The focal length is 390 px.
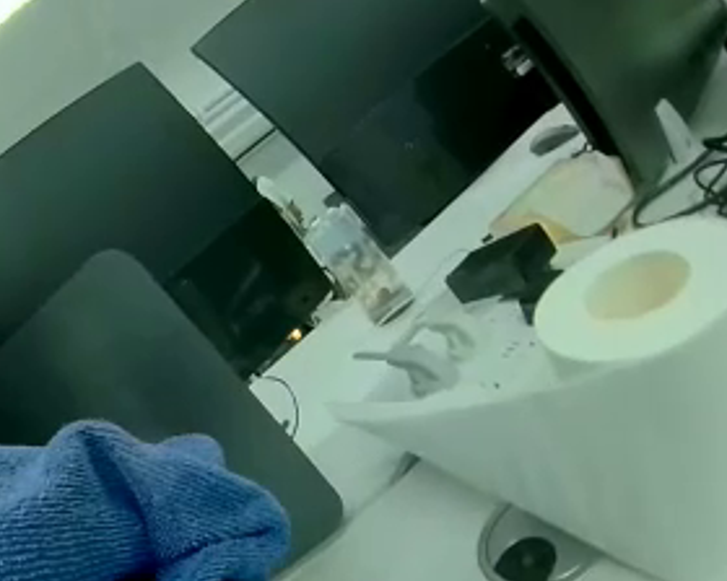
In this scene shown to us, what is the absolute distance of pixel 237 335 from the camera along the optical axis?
0.41 metres

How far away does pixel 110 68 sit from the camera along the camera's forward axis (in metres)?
2.66

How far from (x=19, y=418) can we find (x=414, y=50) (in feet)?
1.92

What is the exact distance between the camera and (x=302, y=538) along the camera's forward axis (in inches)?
8.89

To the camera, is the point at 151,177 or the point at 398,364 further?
the point at 151,177

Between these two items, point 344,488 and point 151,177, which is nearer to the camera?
point 344,488

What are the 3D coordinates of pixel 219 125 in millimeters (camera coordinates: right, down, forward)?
(-984, -1284, 2850)

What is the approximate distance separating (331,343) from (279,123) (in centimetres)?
39.6

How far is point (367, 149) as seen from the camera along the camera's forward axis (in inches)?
20.17

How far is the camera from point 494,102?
1.742 ft

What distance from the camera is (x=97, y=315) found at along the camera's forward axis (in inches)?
7.35

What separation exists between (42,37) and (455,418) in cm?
346.9

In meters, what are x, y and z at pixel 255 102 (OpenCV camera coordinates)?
(-0.120, -0.245, 0.494)

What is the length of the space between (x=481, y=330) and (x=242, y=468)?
0.21 m

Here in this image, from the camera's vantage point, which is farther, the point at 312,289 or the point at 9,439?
the point at 312,289

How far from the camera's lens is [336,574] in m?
0.22

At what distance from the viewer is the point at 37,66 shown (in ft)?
7.18

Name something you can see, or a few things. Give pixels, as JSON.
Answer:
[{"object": "paper roll", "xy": [653, 322]}]
